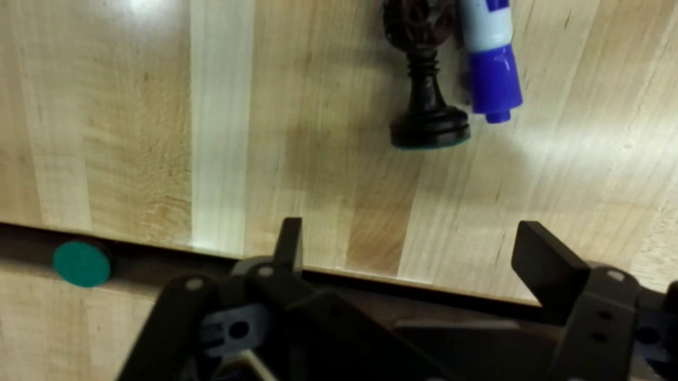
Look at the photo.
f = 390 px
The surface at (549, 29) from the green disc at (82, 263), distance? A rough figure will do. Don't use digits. Two hundred forty millimetres
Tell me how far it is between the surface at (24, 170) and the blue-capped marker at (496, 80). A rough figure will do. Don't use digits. Two hundred eighteen millimetres
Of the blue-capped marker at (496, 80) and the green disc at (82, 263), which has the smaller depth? The blue-capped marker
